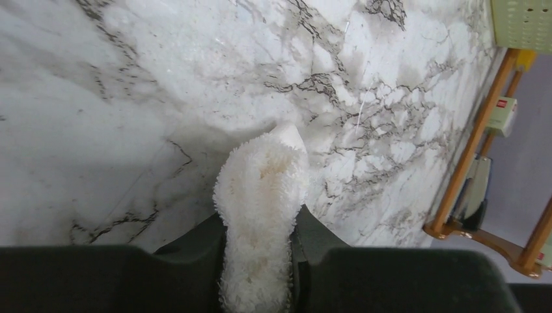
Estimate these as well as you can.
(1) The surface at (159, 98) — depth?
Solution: 10.5 cm.
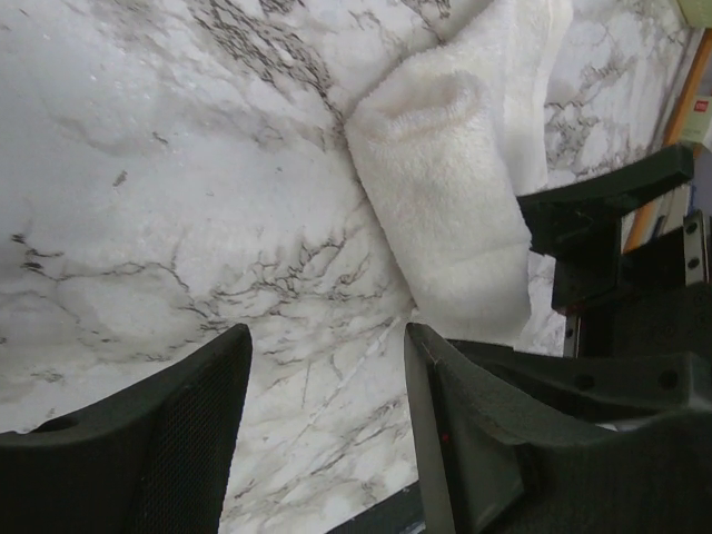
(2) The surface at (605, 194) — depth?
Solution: 25.6 cm.
